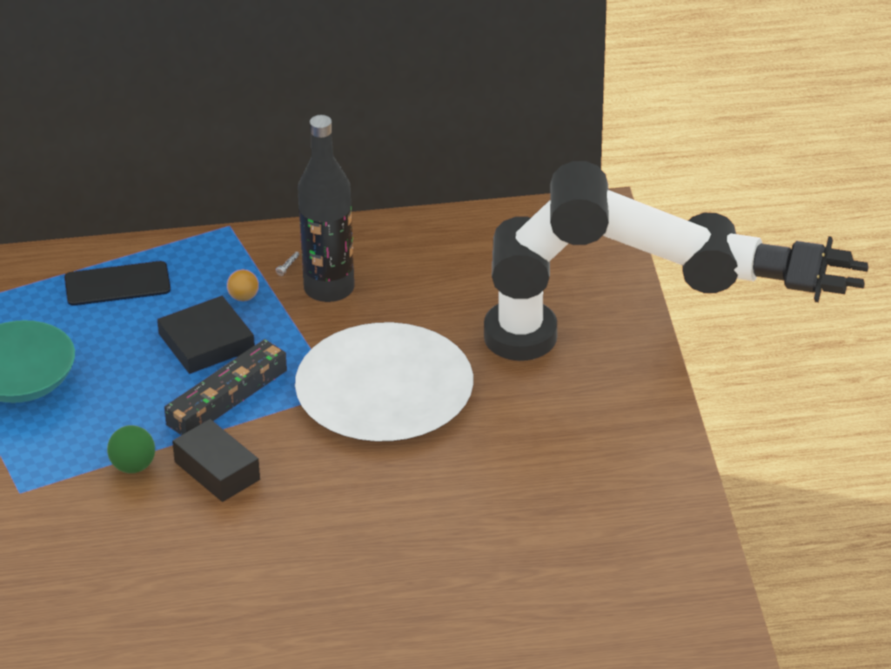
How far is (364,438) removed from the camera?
3714 mm

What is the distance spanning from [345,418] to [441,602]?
372 millimetres

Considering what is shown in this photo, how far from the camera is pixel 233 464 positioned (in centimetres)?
364.3

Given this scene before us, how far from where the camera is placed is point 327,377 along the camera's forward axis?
3827mm

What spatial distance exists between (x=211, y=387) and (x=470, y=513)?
425mm

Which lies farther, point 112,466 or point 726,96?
point 726,96

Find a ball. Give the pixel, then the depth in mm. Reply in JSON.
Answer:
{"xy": [243, 285], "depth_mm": 3939}

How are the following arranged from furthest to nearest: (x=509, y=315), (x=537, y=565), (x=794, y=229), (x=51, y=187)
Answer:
(x=794, y=229) > (x=51, y=187) > (x=509, y=315) > (x=537, y=565)

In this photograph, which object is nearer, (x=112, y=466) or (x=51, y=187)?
(x=112, y=466)

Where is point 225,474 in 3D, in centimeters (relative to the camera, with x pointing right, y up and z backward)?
(-29.7, -18.9, -362.9)

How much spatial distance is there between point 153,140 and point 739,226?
5.058ft

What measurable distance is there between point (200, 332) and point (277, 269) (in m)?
0.195

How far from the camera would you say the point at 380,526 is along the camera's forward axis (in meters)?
3.609

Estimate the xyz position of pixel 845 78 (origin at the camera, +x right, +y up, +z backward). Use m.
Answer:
(0.869, 0.555, -5.835)

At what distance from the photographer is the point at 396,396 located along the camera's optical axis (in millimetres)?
3800

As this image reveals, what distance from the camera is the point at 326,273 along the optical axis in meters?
3.932

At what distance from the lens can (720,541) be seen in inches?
140.94

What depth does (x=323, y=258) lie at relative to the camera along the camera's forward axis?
3.913 m
